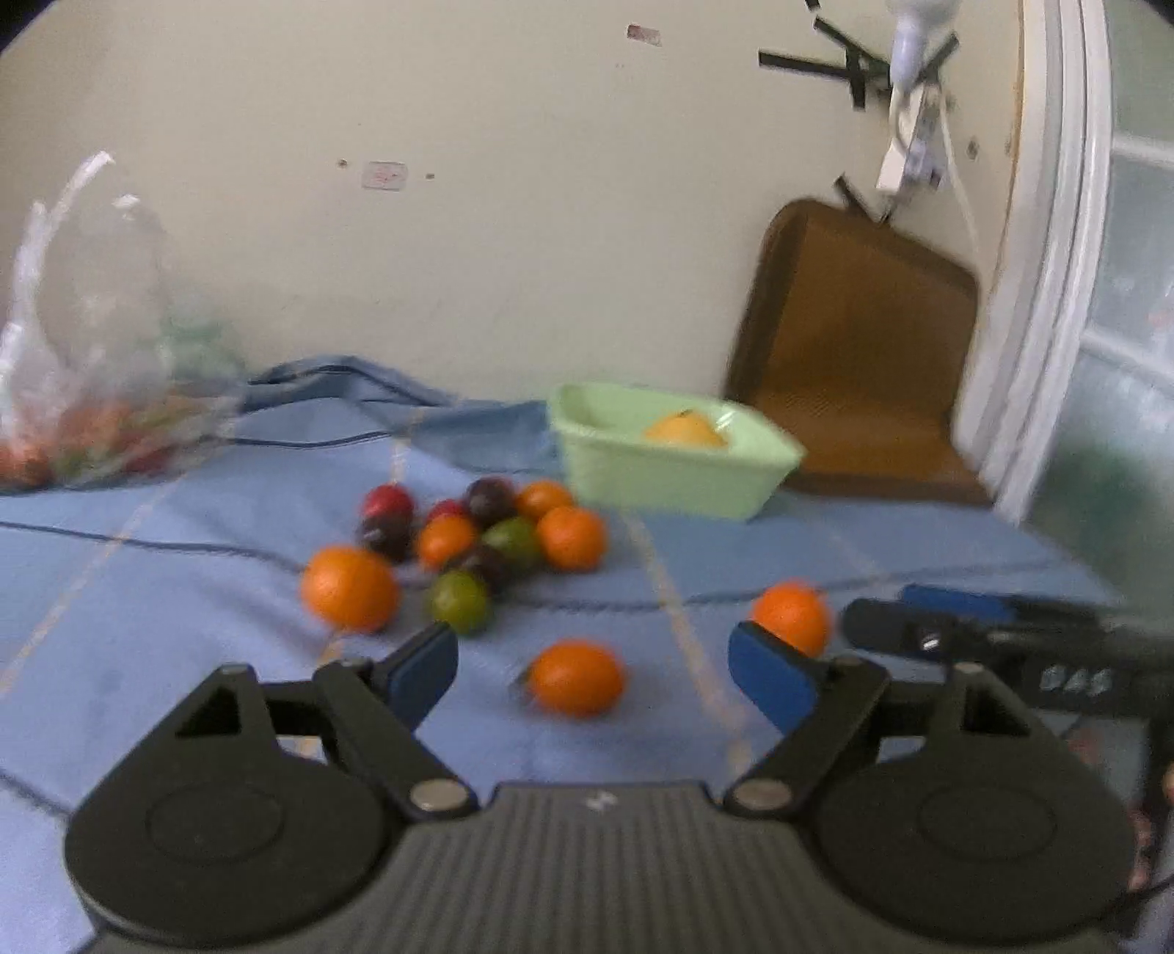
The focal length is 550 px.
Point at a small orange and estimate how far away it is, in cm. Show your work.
Location: (577, 677)
Edge pixels: (564, 717), (588, 641)
Size in pixels = √((588 - 564)² + (717 - 641)²) = 80 px
Actual size ≈ 2.9 cm
Depth = focal length × actual size / size in pixels = 550 × 2.9 / 80 = 19.9 cm
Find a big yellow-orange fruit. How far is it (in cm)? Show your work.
Location: (684, 429)
Edge pixels: (650, 426), (718, 431)
Size in pixels = √((718 - 650)² + (431 - 426)²) = 68 px
Actual size ≈ 4.6 cm
Depth = focal length × actual size / size in pixels = 550 × 4.6 / 68 = 37.2 cm
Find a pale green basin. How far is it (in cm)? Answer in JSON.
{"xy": [661, 477], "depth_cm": 34.3}
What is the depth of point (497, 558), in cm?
24.4
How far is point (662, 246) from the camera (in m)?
0.46
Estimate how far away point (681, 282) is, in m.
0.48
